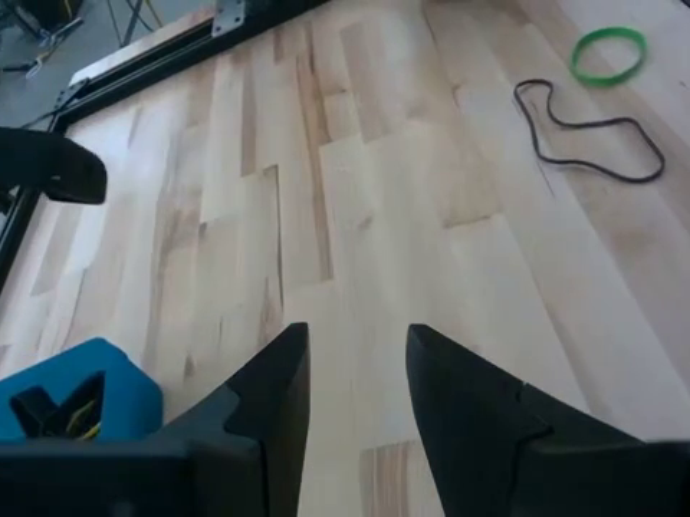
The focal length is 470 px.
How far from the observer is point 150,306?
0.41 metres

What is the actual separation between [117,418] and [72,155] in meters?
0.17

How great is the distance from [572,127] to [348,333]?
0.747 ft

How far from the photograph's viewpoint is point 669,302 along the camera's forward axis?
0.875 ft

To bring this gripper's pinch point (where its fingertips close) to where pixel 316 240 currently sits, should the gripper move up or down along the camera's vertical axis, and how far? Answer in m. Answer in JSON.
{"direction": "up", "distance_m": 0.035}

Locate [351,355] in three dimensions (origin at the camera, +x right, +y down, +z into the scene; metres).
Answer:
(0.004, 0.066, 0.315)

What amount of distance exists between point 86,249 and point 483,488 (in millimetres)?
526

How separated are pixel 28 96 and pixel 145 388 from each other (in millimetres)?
3831

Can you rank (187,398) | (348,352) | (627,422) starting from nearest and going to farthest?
(627,422), (348,352), (187,398)

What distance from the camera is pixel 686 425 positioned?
0.763ft

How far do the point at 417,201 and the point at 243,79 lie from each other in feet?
1.08

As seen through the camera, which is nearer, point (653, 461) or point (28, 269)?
point (653, 461)

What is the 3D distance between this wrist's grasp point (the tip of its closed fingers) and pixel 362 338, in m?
0.21

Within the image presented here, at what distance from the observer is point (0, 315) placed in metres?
0.49

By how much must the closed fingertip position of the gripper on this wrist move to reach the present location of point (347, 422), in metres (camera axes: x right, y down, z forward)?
(-0.003, 0.083, 0.181)

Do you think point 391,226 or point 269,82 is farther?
point 269,82

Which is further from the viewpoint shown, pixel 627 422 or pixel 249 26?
pixel 249 26

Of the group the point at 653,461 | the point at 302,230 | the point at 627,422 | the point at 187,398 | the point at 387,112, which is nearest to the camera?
the point at 653,461

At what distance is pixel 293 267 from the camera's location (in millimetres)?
376

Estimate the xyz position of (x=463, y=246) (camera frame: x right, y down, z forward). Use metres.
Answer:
(0.083, -0.008, 0.333)

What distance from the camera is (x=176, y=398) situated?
0.34 metres

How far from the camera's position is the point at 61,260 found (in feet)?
1.64

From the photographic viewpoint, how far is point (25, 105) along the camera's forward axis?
315.4 cm

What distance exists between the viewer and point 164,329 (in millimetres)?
389

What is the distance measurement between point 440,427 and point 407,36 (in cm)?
49.4

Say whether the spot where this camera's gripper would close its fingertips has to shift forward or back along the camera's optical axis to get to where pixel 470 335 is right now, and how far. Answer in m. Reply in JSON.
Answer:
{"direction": "forward", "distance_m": 0.185}

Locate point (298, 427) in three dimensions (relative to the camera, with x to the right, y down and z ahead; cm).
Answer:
(-0.9, 3.1, 8.4)
